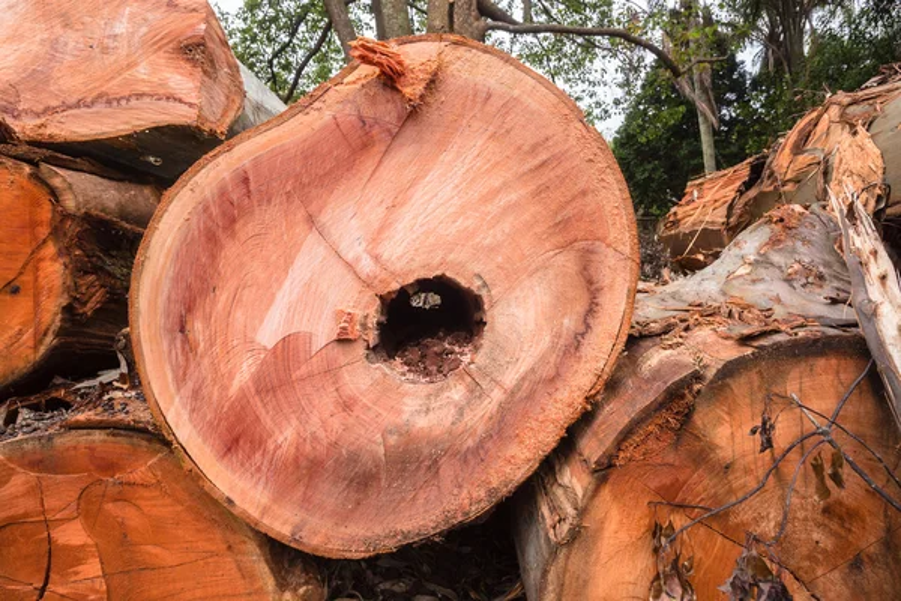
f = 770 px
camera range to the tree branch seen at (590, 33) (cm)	510.0
